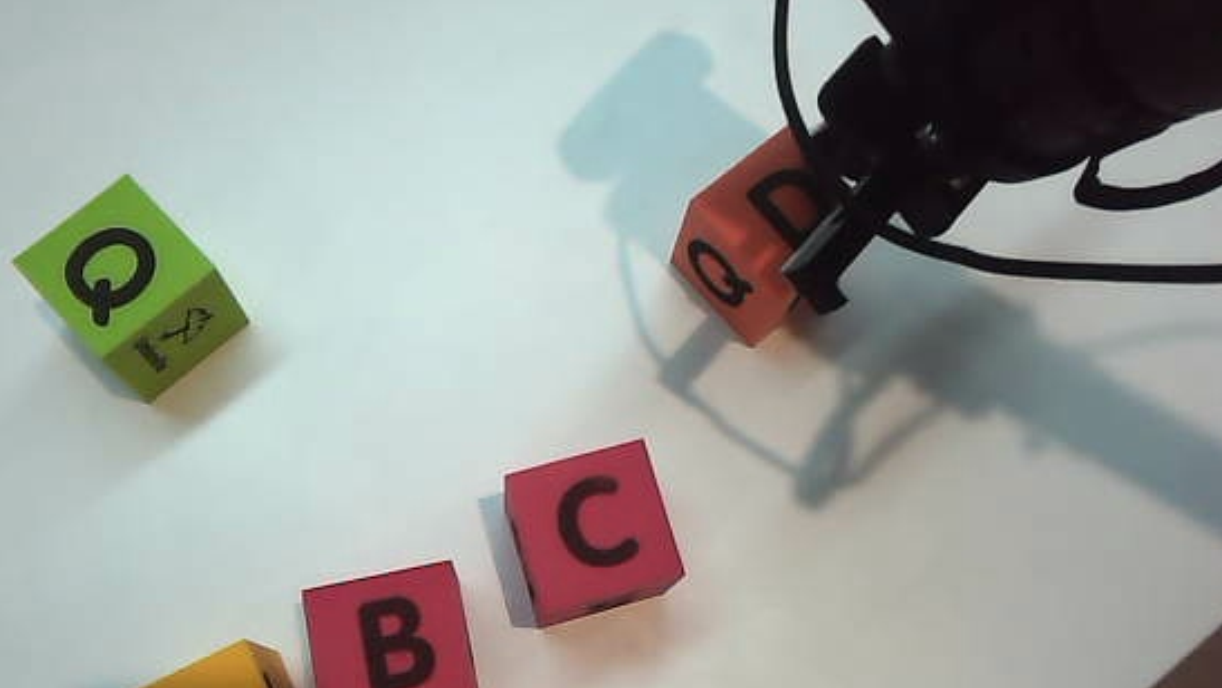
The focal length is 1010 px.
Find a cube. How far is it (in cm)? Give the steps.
Pixel: (588, 521)
Edges: (572, 459), (614, 607)
Span in pixels = sqrt((614 - 572)^2 + (607 - 459)^2) = 154 px
True span ≈ 5.3 cm
Distance = focal length * true span / span in pixels = 1010 * 5.3 / 154 = 34.8 cm
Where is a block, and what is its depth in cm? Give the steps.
Pixel: (141, 298)
Edges: (76, 337), (189, 242)
Span in pixels = sqrt((189 - 76)^2 + (337 - 242)^2) = 148 px
True span ≈ 5.1 cm
Distance = focal length * true span / span in pixels = 1010 * 5.1 / 148 = 34.8 cm
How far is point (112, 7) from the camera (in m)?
0.444
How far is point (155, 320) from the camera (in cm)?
36.0
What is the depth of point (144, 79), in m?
0.436
